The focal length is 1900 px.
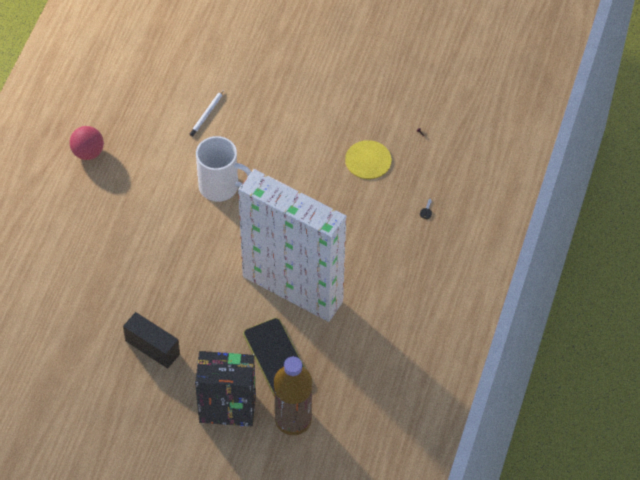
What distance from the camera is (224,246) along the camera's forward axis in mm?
3603

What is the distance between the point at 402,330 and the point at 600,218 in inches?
49.55

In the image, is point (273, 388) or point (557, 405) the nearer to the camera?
point (273, 388)

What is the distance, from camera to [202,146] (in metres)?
3.608

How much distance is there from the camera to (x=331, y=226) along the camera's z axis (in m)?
3.279

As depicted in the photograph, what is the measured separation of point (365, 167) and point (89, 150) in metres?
0.535

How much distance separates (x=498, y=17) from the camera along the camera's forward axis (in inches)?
153.79

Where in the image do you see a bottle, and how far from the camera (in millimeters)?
(293,398), 3271 millimeters

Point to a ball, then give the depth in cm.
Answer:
(86,142), 365.5 cm

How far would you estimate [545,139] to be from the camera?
374.3 centimetres

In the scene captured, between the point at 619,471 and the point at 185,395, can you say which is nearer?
the point at 185,395

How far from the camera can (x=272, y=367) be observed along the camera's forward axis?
3.455m

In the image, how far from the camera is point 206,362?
10.806 feet

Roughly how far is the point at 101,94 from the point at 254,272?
54.1 centimetres

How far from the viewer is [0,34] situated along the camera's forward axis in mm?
4917

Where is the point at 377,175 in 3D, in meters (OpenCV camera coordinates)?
(0.112, -0.125, 3.688)

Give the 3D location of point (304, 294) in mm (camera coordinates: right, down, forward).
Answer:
(-28, 100, 3485)

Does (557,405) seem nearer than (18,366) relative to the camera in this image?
No

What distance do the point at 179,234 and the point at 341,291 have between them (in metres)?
0.346
